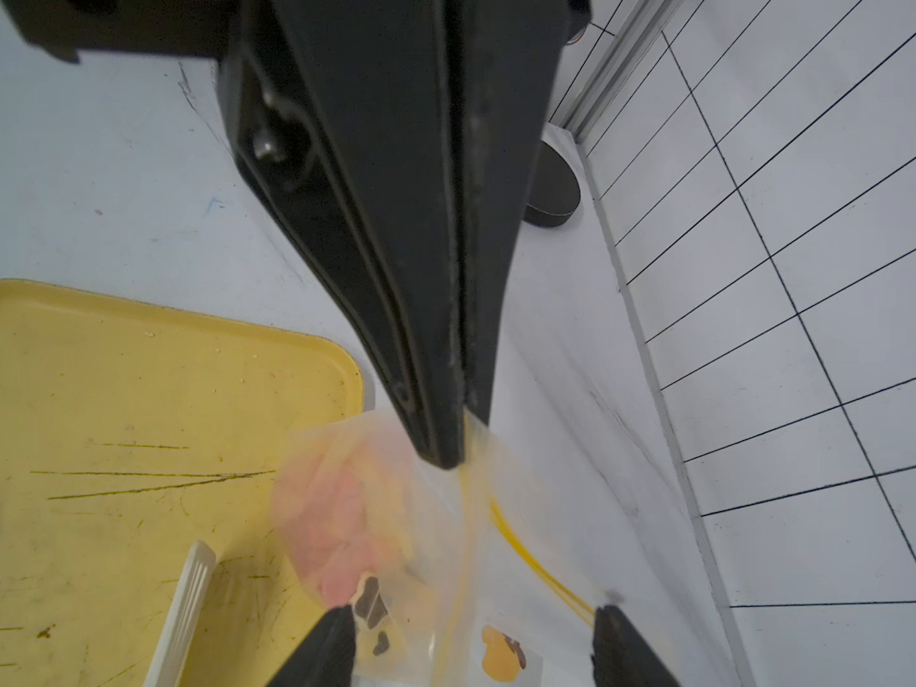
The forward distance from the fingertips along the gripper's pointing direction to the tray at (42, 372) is 148 mm.
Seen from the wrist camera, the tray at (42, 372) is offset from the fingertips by 237 mm left.
